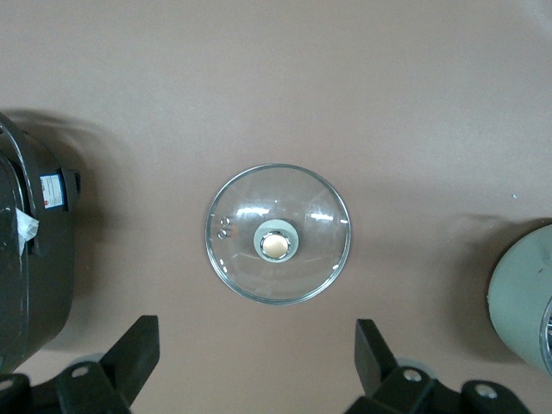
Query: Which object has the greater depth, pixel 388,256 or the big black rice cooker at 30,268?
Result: Pixel 388,256
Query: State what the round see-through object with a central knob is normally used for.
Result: Covering a pot or pan
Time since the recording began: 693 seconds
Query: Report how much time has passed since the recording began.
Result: 693 seconds have passed since the recording began.
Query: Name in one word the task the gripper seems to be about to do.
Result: Grasping
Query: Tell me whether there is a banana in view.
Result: No, there isn't
